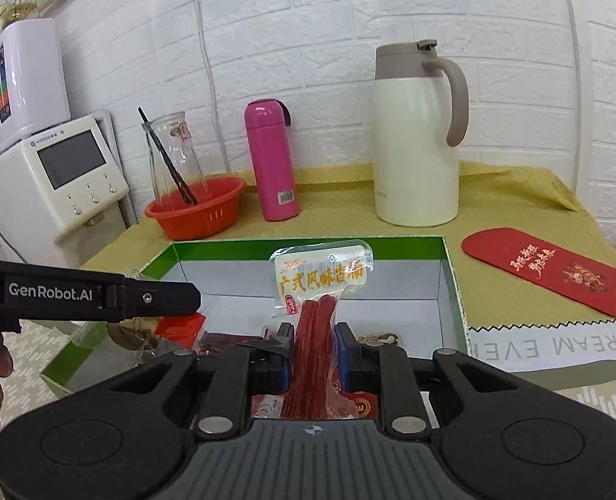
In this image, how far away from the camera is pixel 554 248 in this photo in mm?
339

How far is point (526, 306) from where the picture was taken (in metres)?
0.27

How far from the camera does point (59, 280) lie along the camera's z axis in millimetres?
87

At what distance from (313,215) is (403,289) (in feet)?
0.94

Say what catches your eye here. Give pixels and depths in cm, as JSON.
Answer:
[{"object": "red sausage pack", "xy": [316, 337], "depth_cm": 14.7}]

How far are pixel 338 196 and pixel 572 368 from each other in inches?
18.50

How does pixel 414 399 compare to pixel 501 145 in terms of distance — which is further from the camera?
pixel 501 145

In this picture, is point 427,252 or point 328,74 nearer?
point 427,252

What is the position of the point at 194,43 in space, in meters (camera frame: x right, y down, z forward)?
(-0.226, -0.407, 0.529)

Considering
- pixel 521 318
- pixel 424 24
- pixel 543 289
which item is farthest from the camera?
pixel 424 24

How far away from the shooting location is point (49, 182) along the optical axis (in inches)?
20.16

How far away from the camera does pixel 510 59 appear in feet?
1.32

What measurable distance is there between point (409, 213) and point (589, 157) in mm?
389

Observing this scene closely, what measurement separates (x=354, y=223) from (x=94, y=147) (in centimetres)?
61.9

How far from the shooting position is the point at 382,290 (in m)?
0.31

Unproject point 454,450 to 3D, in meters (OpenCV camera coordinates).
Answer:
(0.025, 0.035, 0.046)

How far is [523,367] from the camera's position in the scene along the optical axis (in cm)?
20.7

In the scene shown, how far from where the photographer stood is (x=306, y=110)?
0.55 meters
